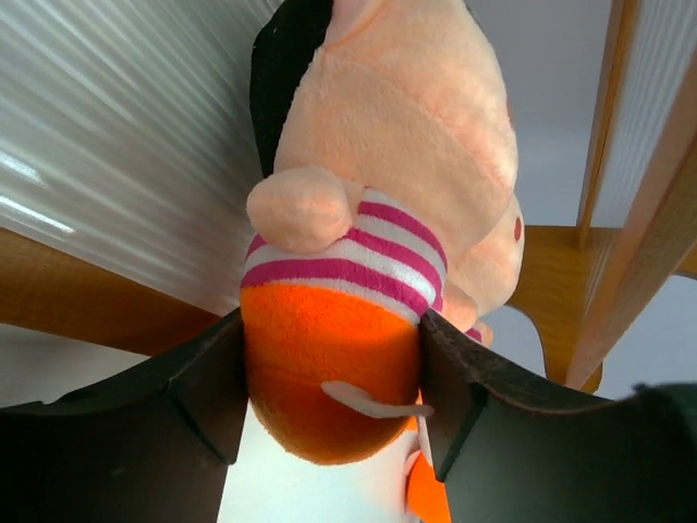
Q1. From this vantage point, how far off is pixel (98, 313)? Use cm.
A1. Its depth is about 11.5 centimeters.

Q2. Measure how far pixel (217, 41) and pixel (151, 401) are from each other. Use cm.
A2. ~14.8 centimeters

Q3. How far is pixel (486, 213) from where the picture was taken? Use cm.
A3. 14.7 centimeters.

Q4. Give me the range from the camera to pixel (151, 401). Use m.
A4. The depth is 0.077 meters.

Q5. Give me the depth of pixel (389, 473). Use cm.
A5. Roughly 41.9 centimeters from the viewpoint.

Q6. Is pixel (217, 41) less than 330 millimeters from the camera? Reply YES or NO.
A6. YES

